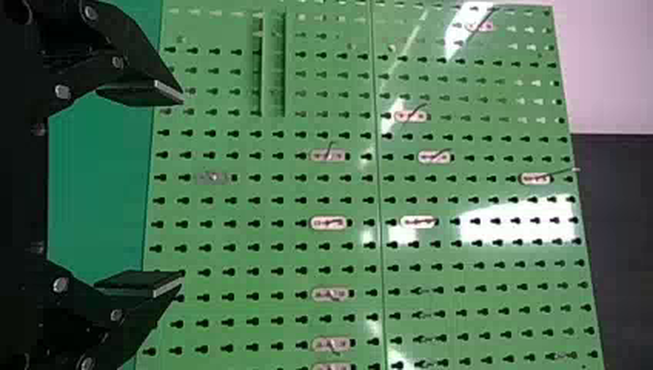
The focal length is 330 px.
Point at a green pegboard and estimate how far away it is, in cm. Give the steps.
Position in the image: (301, 73)
Edge pixels: (151, 185), (575, 185)
Size in pixels = 575 - 151 = 424 px
Actual size ≈ 109.5 cm
Distance from the camera = focal length * actual size / size in pixels = 330 * 109.5 / 424 = 85.2 cm
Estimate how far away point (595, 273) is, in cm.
92.2
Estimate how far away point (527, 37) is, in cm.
95.5
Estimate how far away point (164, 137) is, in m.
0.806
